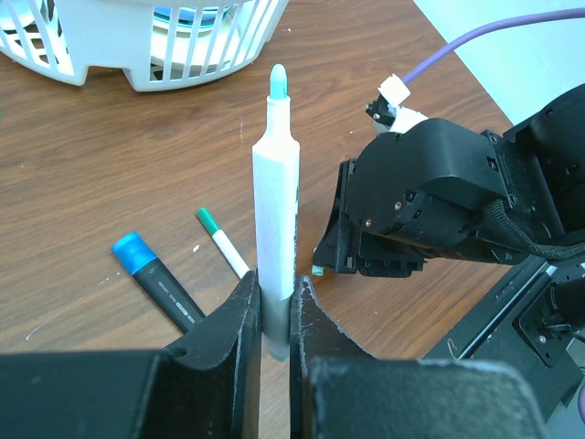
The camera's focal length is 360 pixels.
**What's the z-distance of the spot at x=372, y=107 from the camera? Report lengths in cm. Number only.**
31.5

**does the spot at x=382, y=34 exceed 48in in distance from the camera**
Nope.

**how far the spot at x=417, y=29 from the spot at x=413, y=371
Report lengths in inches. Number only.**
31.3

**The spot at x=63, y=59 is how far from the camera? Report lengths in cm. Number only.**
33.4

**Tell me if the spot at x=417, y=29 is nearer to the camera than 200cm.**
Yep.

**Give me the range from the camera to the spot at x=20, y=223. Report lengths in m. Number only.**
0.307

